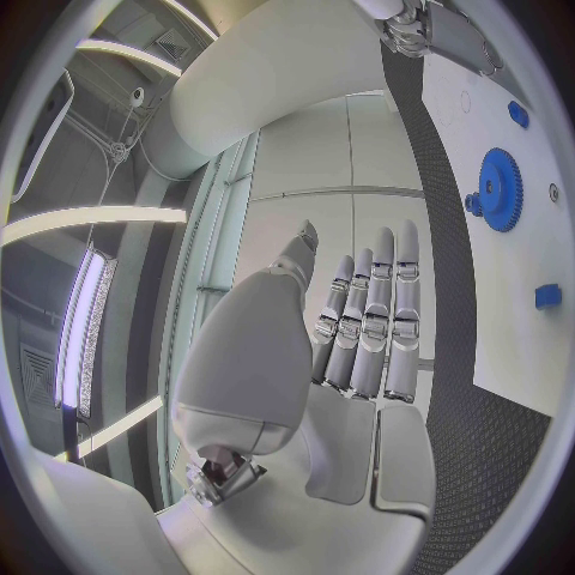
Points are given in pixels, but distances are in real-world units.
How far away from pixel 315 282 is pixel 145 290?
1817 millimetres

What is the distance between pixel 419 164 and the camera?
0.246 metres

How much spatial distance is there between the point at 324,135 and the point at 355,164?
0.403 metres

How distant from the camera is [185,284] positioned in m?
1.607

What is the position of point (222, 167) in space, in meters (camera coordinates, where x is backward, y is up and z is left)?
(-1.886, 1.368, 0.951)

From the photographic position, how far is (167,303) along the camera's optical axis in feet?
4.600

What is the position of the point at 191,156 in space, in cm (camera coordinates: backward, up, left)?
(-130.0, 113.4, 105.2)

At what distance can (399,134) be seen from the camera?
90.4 cm

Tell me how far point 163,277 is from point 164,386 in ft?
3.181

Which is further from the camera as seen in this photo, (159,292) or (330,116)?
(159,292)

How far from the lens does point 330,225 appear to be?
1.029m

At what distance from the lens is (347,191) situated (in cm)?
101.2

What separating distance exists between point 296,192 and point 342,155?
17.21 inches

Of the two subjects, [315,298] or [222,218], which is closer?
[315,298]

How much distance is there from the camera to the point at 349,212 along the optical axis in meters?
0.989

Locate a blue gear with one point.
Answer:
(498, 188)

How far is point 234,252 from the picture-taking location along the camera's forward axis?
1669 mm

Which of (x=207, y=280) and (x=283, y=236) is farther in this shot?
(x=207, y=280)
